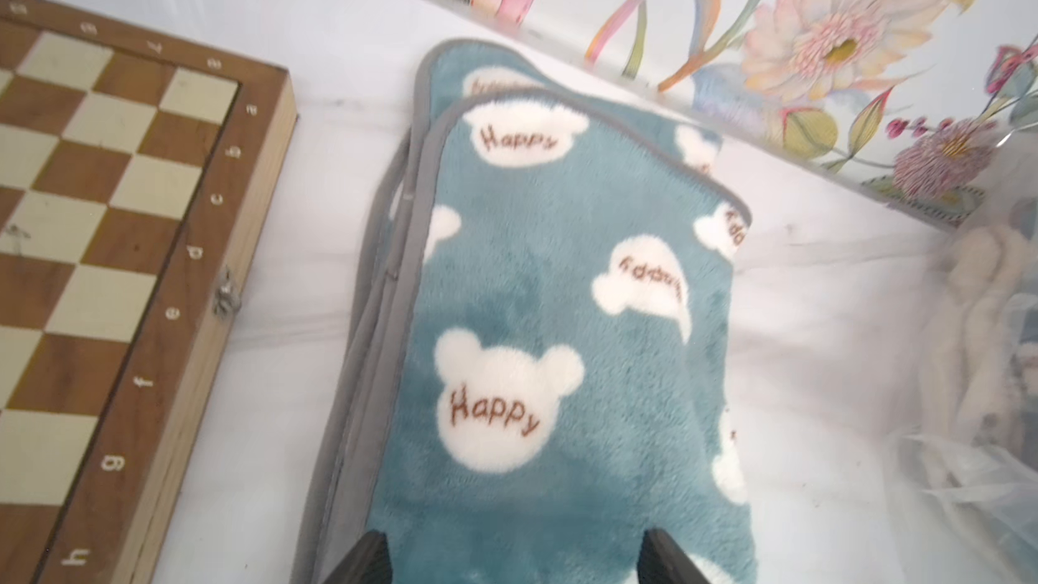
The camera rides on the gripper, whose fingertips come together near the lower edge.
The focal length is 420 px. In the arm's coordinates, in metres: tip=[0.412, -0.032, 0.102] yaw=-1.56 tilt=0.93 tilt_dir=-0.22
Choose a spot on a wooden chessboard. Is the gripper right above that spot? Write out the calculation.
Wooden chessboard: at (106, 134)
Spot straight below the gripper: (462, 543)
Gap right in the image ~ -0.159 m
Gap up in the image ~ 0.147 m
Image right, in the arm's axes = (cos(yaw), sin(yaw)) = (cos(-1.56), sin(-1.56)) = (0.011, -1.000)
Image up, in the arm's axes = (-sin(yaw), cos(yaw)) = (1.000, 0.011)
Move = gap right * image right + gap up * image up = -0.159 * (0.011, -1.000) + 0.147 * (1.000, 0.011) = (0.145, 0.161) m
Goal = tip + move = (0.412, -0.032) + (0.145, 0.161) = (0.557, 0.129) m
Length of the move = sqrt(0.145**2 + 0.161**2) = 0.217 m
Lined up (within 0.02 m)? 0.217 >= 0.02, so no
